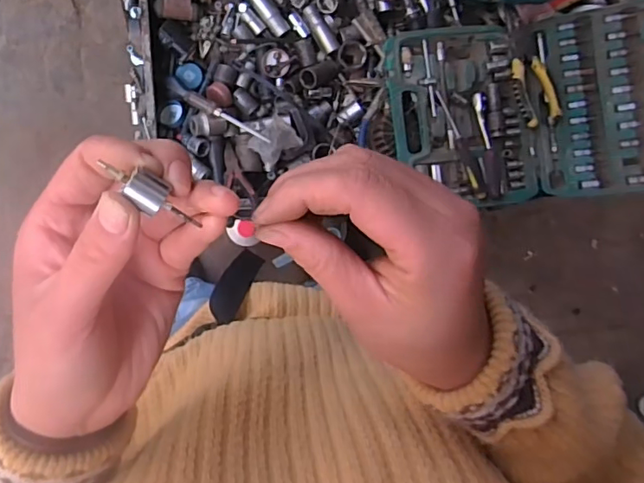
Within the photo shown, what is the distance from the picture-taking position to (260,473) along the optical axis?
0.863 feet

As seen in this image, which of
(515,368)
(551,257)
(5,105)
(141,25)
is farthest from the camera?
(551,257)

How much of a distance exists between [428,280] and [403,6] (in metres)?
0.653

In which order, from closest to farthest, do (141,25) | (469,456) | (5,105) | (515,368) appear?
1. (515,368)
2. (469,456)
3. (141,25)
4. (5,105)

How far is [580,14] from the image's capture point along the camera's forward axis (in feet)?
2.256

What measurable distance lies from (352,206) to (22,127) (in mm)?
1432

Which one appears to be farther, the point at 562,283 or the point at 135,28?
the point at 562,283

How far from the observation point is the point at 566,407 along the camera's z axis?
26.8 cm

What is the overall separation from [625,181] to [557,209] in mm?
789

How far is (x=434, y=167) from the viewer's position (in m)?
0.713

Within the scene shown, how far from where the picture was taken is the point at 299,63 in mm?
729

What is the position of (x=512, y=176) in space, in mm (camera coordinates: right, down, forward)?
(256, -92, 728)

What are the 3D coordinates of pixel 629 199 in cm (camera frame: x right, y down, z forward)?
(84.1, -12.5, 151.7)

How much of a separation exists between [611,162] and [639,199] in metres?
0.960

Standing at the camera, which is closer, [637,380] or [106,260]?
[106,260]

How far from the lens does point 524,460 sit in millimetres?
288

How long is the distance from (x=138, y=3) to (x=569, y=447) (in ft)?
2.211

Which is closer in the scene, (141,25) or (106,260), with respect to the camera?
(106,260)

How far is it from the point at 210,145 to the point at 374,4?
316 mm

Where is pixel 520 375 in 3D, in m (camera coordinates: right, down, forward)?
(0.089, 0.059, 0.255)

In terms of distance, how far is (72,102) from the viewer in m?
1.331

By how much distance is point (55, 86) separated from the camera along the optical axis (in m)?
1.316

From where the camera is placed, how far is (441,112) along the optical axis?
27.83 inches
